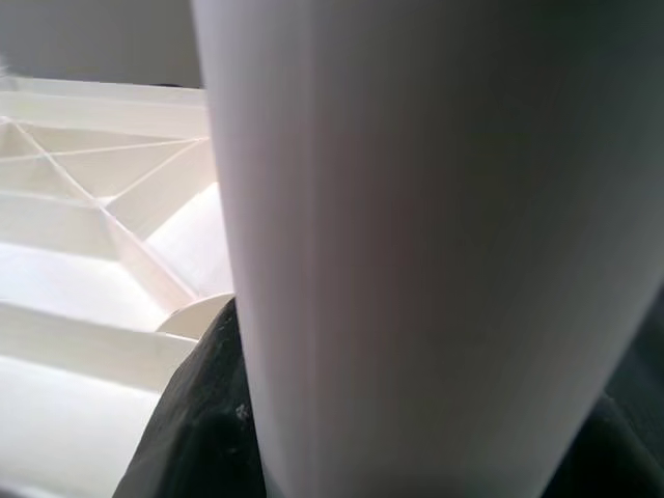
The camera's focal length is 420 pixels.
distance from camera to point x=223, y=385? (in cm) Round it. 6 cm
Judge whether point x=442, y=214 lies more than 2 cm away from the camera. yes
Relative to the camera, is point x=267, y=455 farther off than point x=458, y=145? yes
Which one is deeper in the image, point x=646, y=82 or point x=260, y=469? point x=260, y=469
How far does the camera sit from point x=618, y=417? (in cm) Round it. 6 cm
